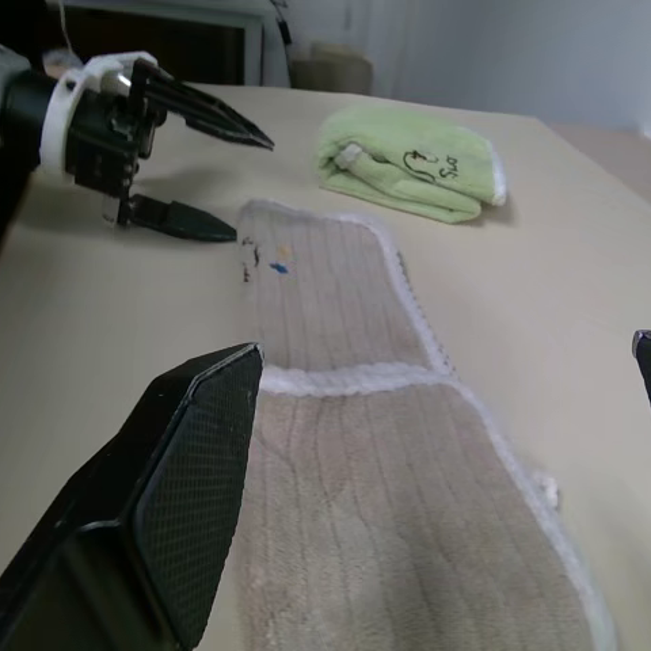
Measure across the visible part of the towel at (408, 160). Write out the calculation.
Physical size ≈ 16.5 cm
Edges: (321, 137), (506, 187)
Size in the image = √((506 - 321)² + (187 - 137)²) = 192 px
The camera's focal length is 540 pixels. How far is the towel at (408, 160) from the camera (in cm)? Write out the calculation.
Distance from the camera = focal length · physical size / size in the image = 540 · 16.5 / 192 = 46.4 cm
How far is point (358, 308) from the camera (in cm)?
33.1
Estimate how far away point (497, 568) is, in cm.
20.7
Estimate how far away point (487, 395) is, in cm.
29.0
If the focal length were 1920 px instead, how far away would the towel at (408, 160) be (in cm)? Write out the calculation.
Distance from the camera = focal length · physical size / size in the image = 1920 · 16.5 / 192 = 165.0 cm
